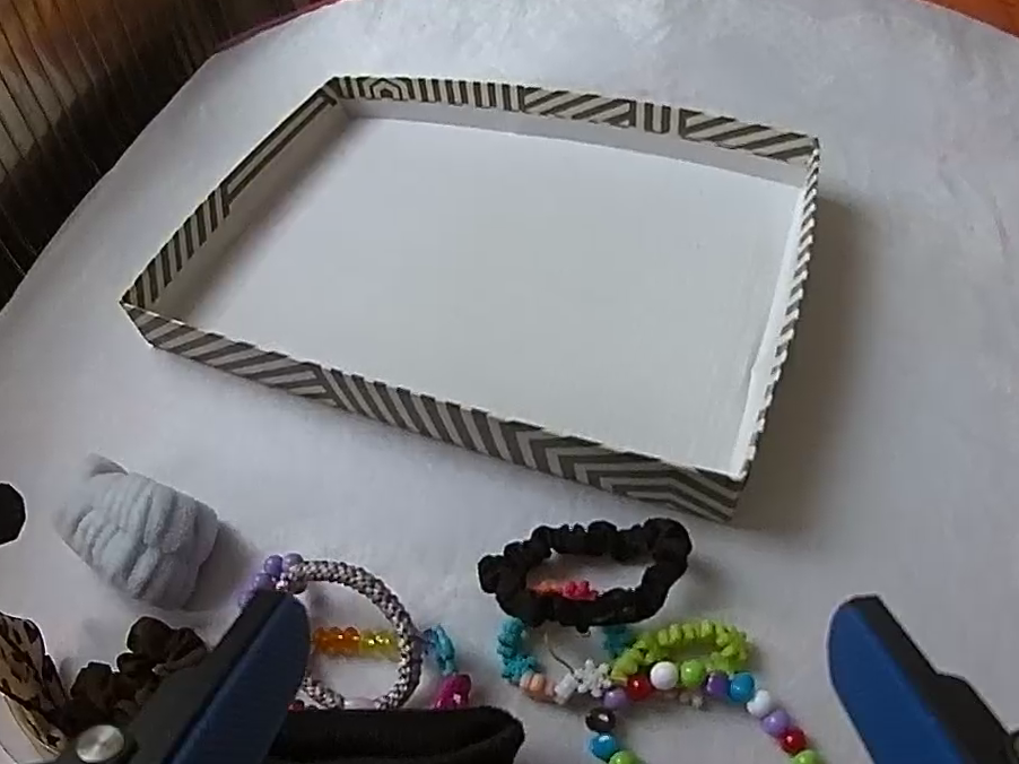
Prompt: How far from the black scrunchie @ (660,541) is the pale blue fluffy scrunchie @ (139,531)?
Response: roughly 20.1 cm

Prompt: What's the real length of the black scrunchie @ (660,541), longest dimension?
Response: roughly 7.2 cm

